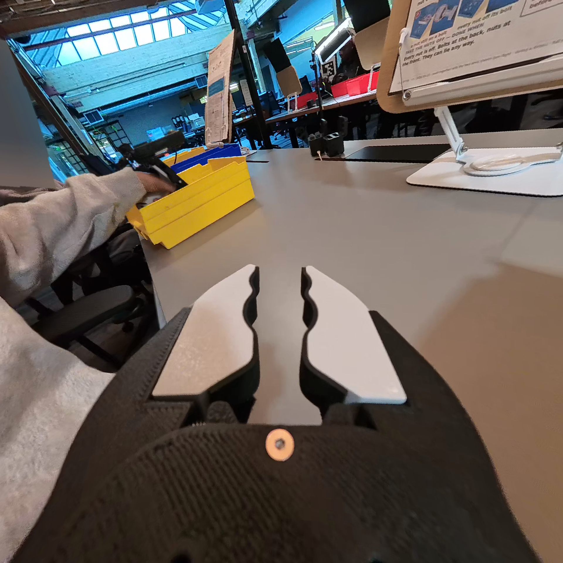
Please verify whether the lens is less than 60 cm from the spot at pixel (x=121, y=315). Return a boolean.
False
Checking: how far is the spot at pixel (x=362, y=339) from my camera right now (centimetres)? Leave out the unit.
8.2
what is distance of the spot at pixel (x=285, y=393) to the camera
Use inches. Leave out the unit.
8.1
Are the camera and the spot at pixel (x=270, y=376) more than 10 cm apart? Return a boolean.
True
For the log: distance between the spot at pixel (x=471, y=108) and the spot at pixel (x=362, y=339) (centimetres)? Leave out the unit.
289.7
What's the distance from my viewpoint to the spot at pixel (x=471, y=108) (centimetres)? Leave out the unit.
200.4
